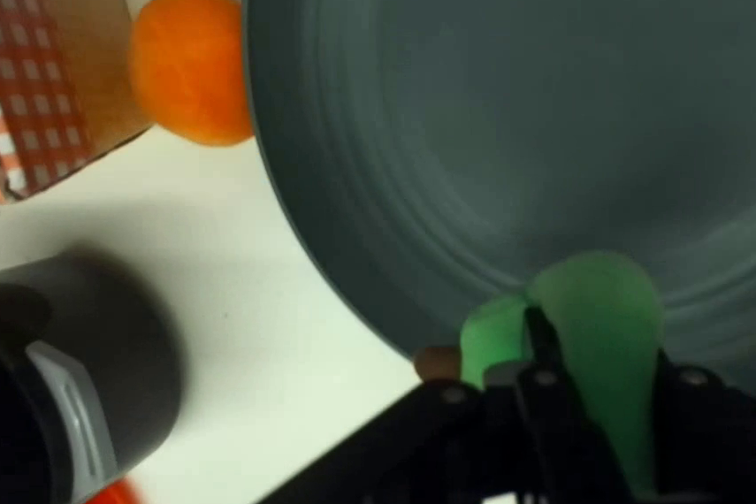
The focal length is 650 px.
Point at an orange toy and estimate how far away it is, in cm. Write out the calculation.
Pixel: (184, 60)
Edge pixels: (130, 75), (241, 64)
Apparent span = √((241 − 130)² + (75 − 64)²) = 112 px
Actual span ≈ 4.2 cm
Distance from the camera = focal length × actual span ÷ apparent span = 650 × 4.2 ÷ 112 = 24.4 cm
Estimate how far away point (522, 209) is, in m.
0.254
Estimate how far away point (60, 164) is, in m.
0.211
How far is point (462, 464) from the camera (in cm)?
11.9
